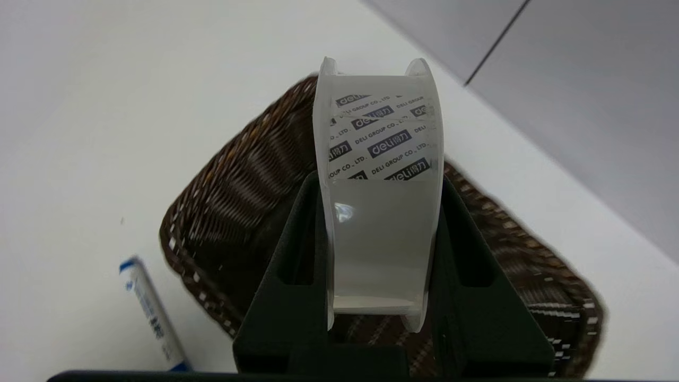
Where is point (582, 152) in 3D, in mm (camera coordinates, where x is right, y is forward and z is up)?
(252, 360, 46)

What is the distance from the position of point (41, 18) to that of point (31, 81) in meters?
0.085

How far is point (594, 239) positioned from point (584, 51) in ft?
0.727

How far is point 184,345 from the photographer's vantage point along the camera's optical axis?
32.1 centimetres

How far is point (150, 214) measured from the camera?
0.352 metres

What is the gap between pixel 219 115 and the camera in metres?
0.391

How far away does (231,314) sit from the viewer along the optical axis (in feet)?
0.788

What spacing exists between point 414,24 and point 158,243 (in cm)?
37.2

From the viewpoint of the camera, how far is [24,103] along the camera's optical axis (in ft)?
1.219

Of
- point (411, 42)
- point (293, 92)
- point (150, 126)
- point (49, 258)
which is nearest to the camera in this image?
point (293, 92)

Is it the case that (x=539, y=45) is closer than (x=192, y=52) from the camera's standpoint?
Yes

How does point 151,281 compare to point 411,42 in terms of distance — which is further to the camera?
point 411,42

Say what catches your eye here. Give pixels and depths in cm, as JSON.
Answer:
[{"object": "dark woven basket", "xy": [238, 185], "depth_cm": 29.0}]

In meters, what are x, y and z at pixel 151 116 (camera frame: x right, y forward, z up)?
(-0.212, 0.383, 0.087)

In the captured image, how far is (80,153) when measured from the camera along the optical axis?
0.362m

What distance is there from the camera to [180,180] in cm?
36.5

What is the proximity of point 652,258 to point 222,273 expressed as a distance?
1.539 feet

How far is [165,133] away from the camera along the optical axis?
1.241 feet
